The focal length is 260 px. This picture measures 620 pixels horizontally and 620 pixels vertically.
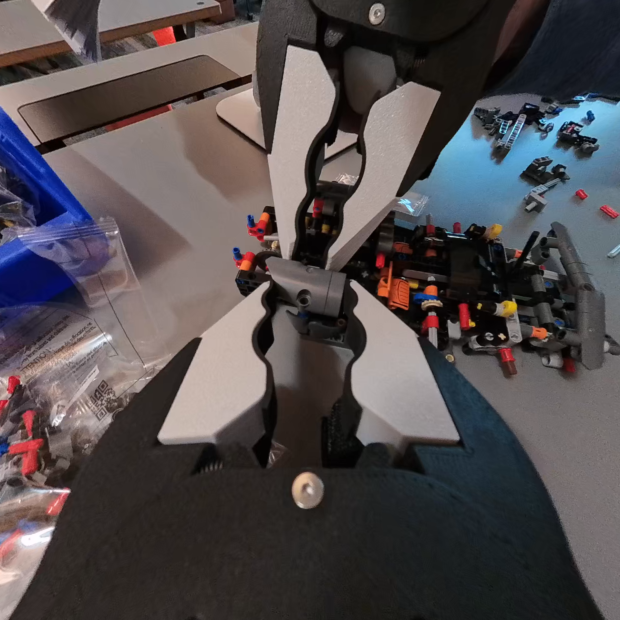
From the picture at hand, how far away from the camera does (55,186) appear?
0.14 m

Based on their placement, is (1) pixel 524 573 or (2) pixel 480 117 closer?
(1) pixel 524 573

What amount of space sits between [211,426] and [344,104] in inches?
6.36

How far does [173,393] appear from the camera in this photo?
7.2 centimetres

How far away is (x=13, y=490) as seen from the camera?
0.395ft

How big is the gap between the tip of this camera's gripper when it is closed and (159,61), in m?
0.46

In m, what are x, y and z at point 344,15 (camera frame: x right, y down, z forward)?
(0.013, -0.111, 0.098)

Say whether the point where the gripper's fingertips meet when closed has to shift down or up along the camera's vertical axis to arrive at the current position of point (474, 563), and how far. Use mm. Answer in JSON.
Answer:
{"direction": "down", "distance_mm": 55}

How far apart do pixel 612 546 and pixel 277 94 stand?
0.28 meters

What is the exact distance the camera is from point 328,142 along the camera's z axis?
0.454 feet

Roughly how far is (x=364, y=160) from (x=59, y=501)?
211mm

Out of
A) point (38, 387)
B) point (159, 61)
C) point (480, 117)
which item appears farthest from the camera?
point (159, 61)

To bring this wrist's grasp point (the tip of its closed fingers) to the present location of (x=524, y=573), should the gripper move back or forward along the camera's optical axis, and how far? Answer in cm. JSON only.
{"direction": "back", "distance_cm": 11.2}

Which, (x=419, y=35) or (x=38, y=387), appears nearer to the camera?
(x=419, y=35)

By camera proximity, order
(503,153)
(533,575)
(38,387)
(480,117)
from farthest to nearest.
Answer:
(480,117) > (503,153) > (38,387) > (533,575)

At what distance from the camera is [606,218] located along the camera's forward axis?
249 mm

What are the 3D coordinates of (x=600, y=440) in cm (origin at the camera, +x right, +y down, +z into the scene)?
(17.5, 7.9, 15.7)

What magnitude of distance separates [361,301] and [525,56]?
0.580 ft

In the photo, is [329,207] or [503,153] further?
[503,153]

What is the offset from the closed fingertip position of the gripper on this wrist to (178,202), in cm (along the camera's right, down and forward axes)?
(-12.3, -8.5, 9.0)

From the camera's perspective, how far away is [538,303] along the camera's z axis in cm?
18.1

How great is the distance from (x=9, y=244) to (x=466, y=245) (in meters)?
0.28

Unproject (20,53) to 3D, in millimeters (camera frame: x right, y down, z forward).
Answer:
(-1042, -924, 937)

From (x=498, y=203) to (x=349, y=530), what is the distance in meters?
0.31

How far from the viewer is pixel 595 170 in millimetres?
285

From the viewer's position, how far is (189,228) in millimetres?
227

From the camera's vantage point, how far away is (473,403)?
70 millimetres
